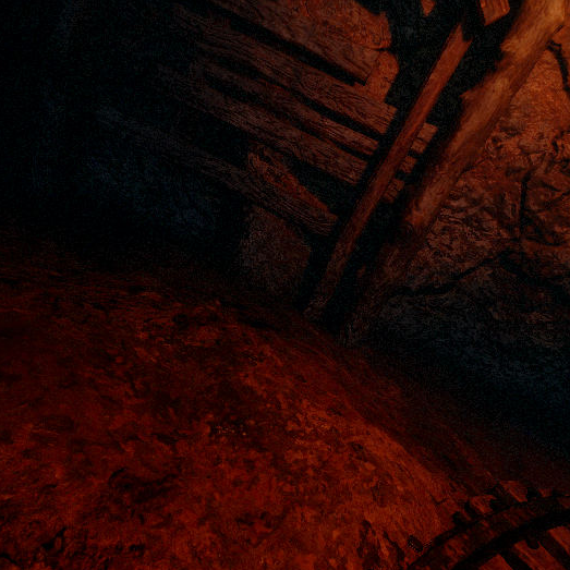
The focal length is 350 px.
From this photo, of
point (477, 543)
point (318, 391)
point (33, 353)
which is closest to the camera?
point (33, 353)

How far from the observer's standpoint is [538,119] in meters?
3.45

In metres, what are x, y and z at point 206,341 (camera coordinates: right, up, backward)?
(-0.49, -0.36, -2.13)

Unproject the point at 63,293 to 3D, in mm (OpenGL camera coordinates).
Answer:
(-1224, -51, -1854)

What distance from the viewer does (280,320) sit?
9.94 feet

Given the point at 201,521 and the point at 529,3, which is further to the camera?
the point at 529,3

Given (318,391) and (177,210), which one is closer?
(318,391)

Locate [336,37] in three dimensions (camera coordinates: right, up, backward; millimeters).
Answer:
(418, 2072, -3028)

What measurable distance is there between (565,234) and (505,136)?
114cm

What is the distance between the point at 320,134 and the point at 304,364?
7.01 feet

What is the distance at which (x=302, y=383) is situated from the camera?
2.11m

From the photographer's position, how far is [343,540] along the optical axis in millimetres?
1278

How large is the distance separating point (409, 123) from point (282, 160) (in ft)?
3.78

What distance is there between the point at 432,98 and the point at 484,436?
114 inches

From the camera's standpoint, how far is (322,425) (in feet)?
5.99

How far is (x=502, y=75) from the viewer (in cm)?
275

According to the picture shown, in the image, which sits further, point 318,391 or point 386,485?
point 318,391

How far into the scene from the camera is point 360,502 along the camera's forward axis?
56.8 inches

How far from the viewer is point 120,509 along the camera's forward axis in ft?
3.29

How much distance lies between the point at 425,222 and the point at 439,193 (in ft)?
0.85

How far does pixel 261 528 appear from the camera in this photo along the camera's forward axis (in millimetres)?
1201

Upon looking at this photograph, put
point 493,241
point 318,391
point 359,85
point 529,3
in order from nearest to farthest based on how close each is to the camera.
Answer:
point 318,391 < point 529,3 < point 359,85 < point 493,241

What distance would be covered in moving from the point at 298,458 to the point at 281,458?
81mm
